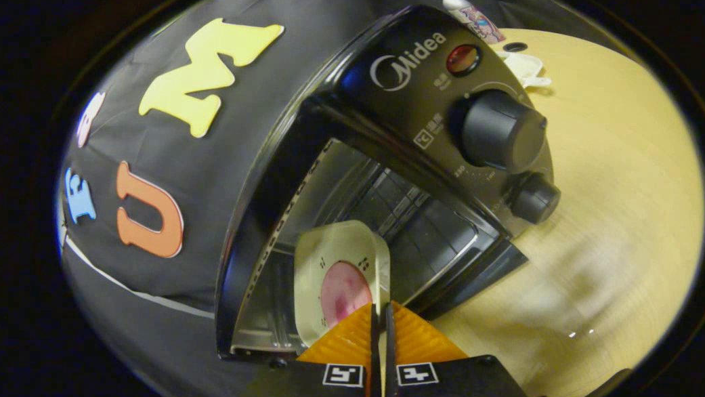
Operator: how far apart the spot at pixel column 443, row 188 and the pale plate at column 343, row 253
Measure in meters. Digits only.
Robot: 0.126
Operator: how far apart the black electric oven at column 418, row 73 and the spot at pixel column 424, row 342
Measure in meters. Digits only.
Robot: 0.126
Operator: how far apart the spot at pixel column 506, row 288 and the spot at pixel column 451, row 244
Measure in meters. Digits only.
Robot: 0.075
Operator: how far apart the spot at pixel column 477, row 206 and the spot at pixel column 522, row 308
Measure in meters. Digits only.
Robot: 0.136
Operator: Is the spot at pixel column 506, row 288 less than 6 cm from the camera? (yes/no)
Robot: No
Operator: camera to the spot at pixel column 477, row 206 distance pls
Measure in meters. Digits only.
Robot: 0.097
